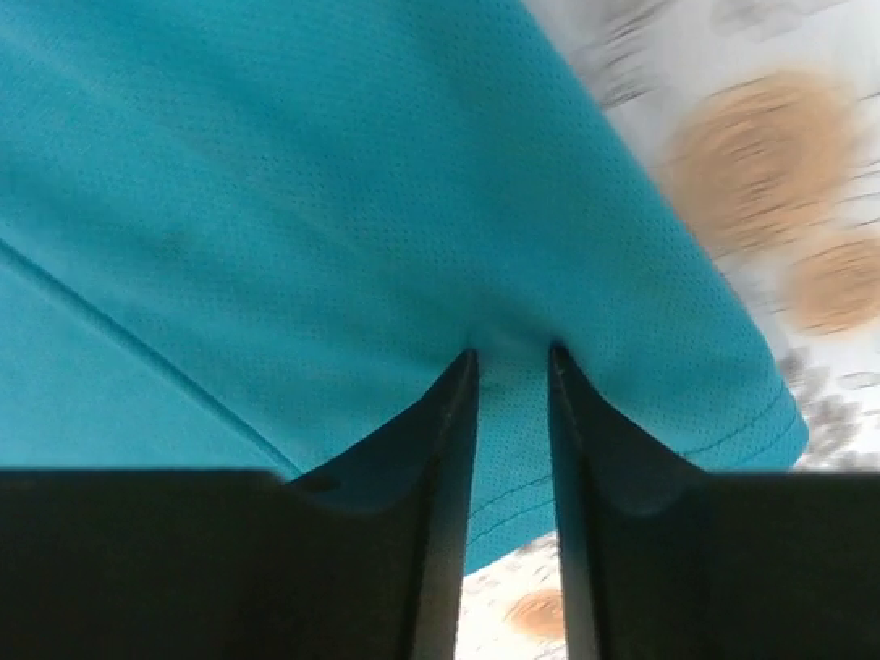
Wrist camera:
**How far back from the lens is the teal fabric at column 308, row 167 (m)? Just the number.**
0.12

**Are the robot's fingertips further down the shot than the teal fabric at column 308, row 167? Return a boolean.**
true

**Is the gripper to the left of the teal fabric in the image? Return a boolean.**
false

